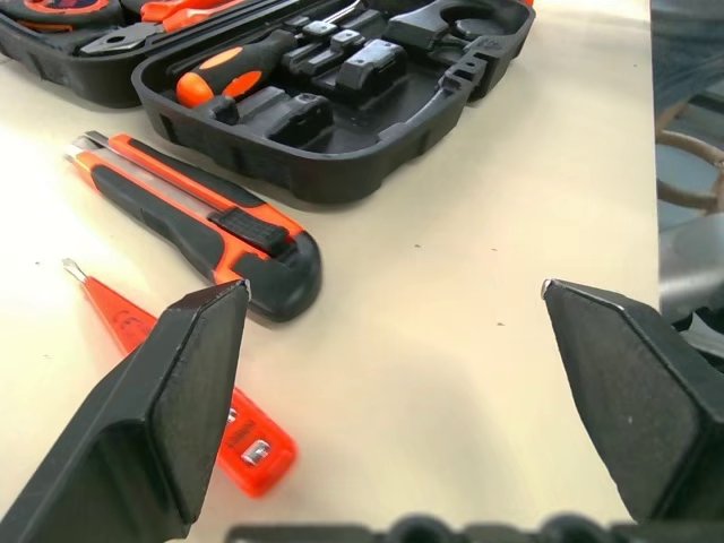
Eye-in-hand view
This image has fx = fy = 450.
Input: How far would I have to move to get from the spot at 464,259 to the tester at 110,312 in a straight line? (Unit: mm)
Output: 129 mm
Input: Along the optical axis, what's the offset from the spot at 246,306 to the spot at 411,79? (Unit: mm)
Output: 163 mm
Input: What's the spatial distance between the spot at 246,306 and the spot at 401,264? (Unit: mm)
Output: 85 mm
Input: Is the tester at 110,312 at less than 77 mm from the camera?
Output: no
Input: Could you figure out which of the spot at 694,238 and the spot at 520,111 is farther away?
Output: the spot at 694,238
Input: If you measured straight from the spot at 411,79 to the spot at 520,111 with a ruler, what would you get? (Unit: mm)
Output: 67 mm
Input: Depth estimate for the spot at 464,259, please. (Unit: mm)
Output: 179 mm
